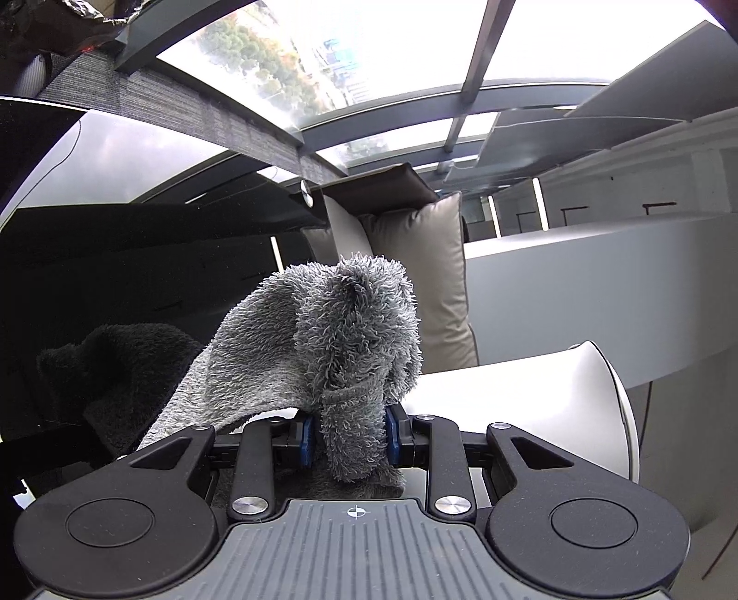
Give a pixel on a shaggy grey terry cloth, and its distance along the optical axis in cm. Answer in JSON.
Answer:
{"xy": [341, 336], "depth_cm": 10.6}

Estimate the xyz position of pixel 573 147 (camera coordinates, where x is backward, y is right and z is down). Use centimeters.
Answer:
(-314.9, 230.7, -175.8)

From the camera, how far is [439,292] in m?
1.39

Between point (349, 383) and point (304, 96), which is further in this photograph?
point (304, 96)

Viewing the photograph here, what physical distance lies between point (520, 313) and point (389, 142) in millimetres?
2033

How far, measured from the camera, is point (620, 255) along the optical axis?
162.2 cm

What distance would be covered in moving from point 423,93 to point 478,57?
0.58 metres

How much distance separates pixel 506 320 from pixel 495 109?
1.43 metres

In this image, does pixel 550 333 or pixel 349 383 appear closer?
pixel 349 383

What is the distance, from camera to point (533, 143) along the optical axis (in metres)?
2.82

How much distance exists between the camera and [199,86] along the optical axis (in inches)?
38.44

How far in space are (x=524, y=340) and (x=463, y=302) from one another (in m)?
0.55

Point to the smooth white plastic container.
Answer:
(530, 393)

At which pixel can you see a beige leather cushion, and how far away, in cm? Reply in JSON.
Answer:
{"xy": [434, 276], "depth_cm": 137.6}

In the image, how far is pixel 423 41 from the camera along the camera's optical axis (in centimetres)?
126.6

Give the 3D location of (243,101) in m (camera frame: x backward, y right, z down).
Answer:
(-1.252, -0.530, -0.871)

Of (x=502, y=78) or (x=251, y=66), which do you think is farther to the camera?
(x=502, y=78)

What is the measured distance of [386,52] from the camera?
132.6 cm

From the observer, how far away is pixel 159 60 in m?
0.70

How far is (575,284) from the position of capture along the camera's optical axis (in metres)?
1.67
